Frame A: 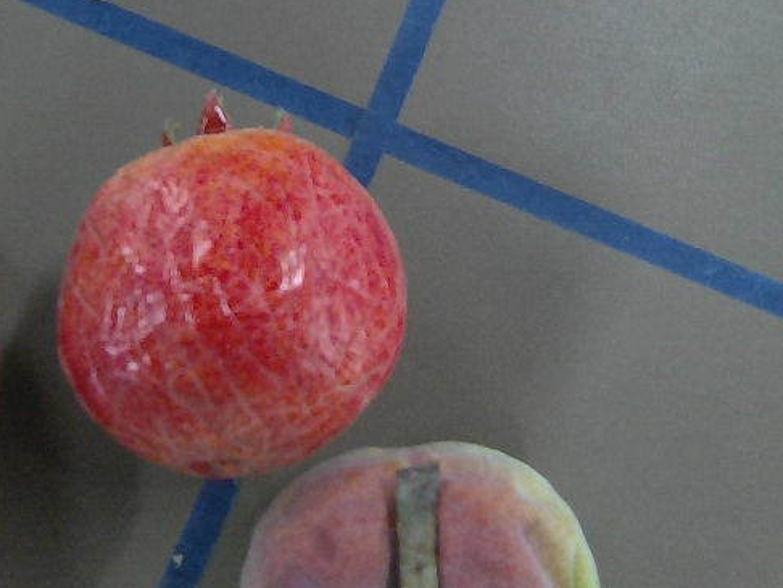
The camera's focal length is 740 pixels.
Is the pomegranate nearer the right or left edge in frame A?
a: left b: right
a: left
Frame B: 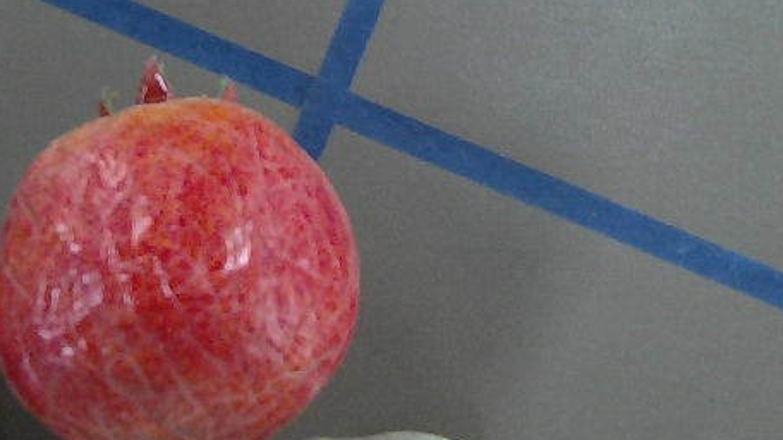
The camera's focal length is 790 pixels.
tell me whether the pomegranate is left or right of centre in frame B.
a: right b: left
b: left
